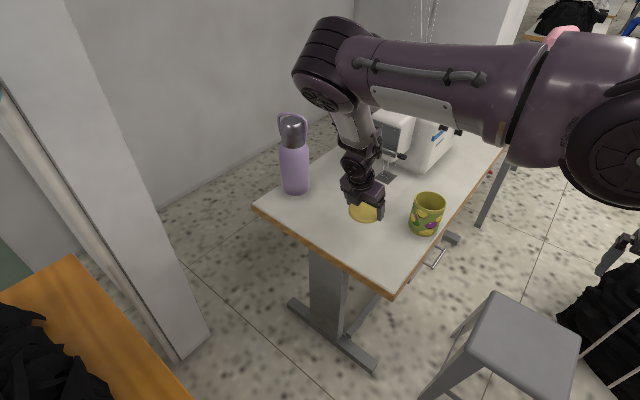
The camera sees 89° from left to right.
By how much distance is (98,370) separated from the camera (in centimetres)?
69.1

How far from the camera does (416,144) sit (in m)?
1.149

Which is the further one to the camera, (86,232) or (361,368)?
(361,368)

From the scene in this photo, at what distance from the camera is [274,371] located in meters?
1.401

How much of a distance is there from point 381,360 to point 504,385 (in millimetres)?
515

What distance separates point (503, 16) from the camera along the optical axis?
2185 mm

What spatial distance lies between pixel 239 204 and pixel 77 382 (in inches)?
67.32

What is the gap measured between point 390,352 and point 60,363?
4.134ft

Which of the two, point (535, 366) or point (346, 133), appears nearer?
point (346, 133)

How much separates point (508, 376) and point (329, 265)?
0.633m

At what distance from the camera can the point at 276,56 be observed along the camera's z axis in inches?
93.76

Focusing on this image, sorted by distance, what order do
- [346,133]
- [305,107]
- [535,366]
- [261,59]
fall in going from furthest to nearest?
[305,107], [261,59], [535,366], [346,133]

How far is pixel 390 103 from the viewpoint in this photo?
0.348m

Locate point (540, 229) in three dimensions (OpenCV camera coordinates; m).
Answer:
(1.399, 0.187, 2.055)

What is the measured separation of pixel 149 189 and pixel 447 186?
5.775 ft

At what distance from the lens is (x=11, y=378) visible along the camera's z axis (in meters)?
0.474

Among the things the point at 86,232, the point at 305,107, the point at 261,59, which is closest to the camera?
the point at 86,232

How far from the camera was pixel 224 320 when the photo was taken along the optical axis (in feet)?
5.167

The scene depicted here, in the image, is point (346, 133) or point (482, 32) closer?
point (346, 133)

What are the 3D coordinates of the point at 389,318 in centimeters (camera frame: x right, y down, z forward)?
(34.1, 58.2, 159.0)

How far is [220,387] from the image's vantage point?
135.1 centimetres

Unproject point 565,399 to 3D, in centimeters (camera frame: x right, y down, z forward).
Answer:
(69.5, 56.5, 91.8)

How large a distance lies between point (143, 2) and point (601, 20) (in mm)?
3832
